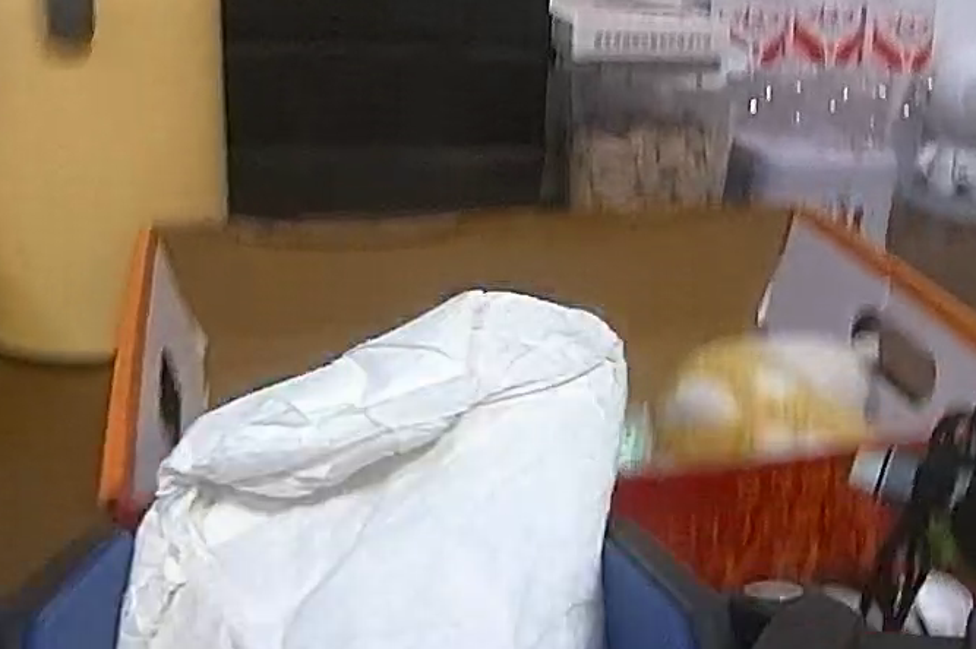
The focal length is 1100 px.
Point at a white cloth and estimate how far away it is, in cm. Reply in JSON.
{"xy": [357, 627], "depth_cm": 12.6}
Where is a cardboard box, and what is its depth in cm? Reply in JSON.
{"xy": [236, 304], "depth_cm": 51.1}
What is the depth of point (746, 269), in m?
0.539
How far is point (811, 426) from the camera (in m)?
0.363
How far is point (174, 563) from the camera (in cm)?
13.4
